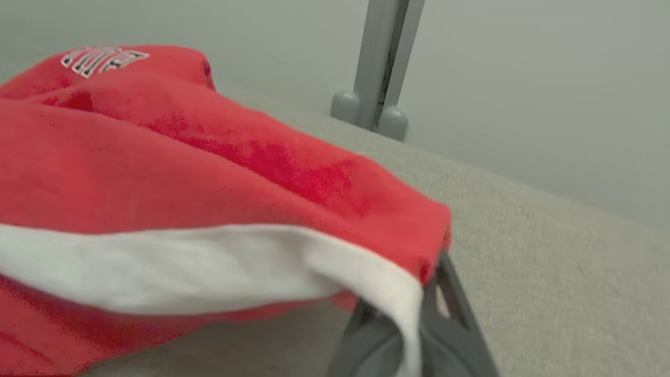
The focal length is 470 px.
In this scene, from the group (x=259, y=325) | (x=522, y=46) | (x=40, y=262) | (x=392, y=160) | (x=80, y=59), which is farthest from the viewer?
(x=522, y=46)

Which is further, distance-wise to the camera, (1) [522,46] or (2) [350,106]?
(2) [350,106]

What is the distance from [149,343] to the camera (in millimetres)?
187

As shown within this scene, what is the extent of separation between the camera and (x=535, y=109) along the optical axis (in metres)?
0.57

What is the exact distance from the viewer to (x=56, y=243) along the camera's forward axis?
14.9 cm

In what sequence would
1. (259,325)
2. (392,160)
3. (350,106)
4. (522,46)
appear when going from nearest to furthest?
(259,325), (392,160), (522,46), (350,106)

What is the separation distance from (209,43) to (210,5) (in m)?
0.05

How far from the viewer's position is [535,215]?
309 mm

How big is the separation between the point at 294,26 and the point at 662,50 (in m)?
0.45

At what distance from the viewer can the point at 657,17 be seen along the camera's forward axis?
0.47m

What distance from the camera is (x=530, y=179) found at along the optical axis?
620 mm

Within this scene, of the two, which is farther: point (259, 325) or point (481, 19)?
point (481, 19)

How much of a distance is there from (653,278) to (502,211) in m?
0.11

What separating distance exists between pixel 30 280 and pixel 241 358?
7.8 centimetres

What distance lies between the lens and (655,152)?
53.7 cm

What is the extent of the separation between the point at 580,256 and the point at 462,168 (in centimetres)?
11.1

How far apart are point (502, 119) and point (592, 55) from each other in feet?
0.43

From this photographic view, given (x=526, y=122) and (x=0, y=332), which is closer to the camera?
(x=0, y=332)

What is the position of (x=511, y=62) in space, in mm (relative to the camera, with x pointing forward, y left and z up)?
(555, -215, 156)

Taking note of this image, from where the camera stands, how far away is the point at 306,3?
616 millimetres

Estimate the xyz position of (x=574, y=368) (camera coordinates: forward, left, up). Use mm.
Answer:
(206, -117, -89)

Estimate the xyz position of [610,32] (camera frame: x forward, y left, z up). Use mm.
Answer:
(494, -309, 179)

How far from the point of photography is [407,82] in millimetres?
623
